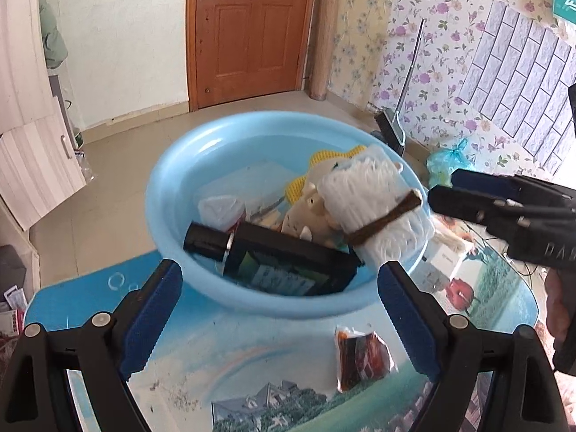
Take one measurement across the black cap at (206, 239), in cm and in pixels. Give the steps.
True size ≈ 2.0 cm
Opposite edges: (202, 255), (210, 227)
Size in the image = √((210 − 202)² + (255 − 227)²) = 29 px
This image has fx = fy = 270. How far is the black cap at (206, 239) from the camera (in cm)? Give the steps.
Depth = focal length × true size ÷ size in the image = 270 × 2.0 ÷ 29 = 18.6 cm
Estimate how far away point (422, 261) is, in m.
0.287
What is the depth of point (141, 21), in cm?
108.2
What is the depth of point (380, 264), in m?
0.161
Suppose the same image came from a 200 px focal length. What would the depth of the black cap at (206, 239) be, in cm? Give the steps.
Depth = focal length × true size ÷ size in the image = 200 × 2.0 ÷ 29 = 13.8 cm
